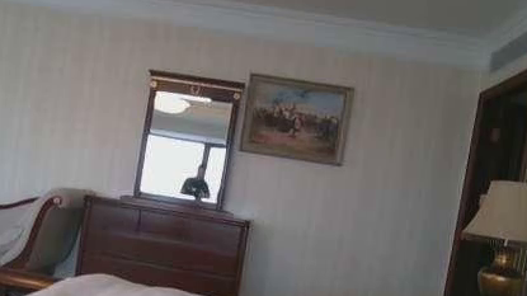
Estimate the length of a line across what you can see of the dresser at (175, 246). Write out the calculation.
True span ≈ 109.8 cm
Edges: (81, 230), (243, 259)
Span in pixels = √((243 - 81)² + (259 - 230)²) = 165 px
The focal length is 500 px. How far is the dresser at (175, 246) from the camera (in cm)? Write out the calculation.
Distance = focal length × true span / span in pixels = 500 × 109.8 / 165 = 332.7 cm
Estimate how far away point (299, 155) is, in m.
3.710
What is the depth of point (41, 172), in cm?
379.8
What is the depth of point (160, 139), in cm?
372.6
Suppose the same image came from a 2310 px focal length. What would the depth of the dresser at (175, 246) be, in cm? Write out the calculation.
Distance = focal length × true span / span in pixels = 2310 × 109.8 / 165 = 1537.2 cm
